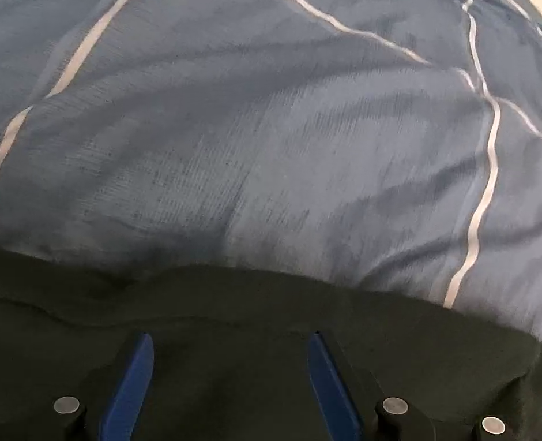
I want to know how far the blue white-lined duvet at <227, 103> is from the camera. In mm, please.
Roughly 205 mm from the viewpoint.
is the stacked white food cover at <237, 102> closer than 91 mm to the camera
I don't see any stacked white food cover in this image.
